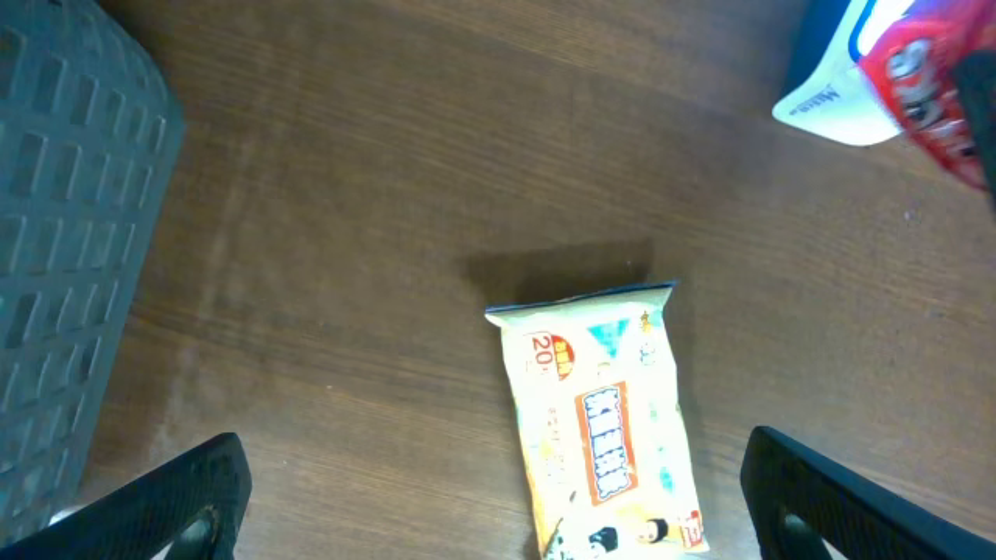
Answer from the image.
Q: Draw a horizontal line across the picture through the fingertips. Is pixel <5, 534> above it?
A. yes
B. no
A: B. no
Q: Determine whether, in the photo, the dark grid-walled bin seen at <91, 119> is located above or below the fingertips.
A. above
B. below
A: A. above
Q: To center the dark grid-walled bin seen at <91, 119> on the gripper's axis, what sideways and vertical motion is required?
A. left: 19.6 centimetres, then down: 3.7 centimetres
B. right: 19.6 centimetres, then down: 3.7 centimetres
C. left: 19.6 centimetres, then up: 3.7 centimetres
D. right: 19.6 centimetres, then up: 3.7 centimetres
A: C. left: 19.6 centimetres, then up: 3.7 centimetres
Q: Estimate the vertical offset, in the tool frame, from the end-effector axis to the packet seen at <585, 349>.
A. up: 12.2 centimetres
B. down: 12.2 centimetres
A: B. down: 12.2 centimetres
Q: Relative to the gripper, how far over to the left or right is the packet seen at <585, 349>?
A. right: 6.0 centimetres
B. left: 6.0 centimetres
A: A. right: 6.0 centimetres
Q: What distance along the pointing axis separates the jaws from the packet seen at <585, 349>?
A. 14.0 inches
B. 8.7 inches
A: B. 8.7 inches
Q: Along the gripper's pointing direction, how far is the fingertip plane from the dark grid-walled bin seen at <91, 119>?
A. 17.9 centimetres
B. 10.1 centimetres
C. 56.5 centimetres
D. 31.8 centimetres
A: A. 17.9 centimetres
